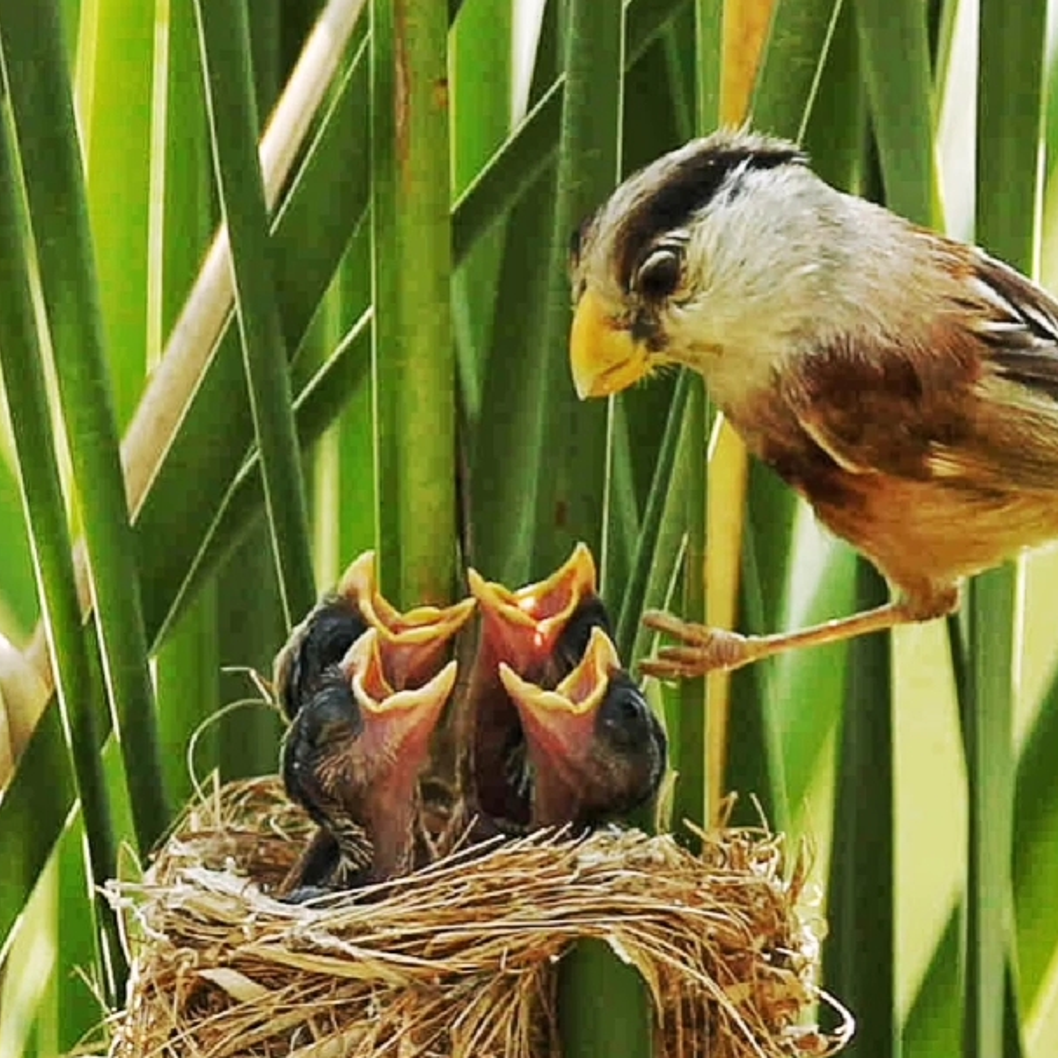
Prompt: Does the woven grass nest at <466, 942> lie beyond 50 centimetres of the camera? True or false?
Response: False.

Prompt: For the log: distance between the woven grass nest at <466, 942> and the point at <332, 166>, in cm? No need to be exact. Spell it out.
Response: Twelve centimetres.

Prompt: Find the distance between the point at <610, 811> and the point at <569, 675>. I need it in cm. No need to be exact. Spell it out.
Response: Two centimetres.

